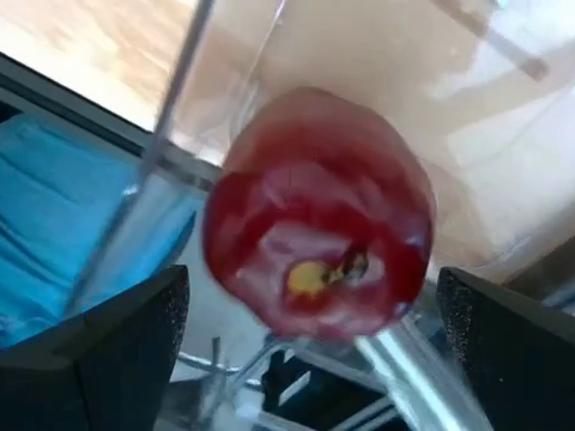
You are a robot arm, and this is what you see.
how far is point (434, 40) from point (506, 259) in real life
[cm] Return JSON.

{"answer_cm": 11.0}

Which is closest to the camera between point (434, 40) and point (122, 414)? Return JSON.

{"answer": "point (122, 414)"}

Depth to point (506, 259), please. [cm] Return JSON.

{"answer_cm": 18.6}

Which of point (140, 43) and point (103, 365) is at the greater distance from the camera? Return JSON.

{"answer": "point (140, 43)"}

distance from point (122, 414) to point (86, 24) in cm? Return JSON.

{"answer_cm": 13.8}

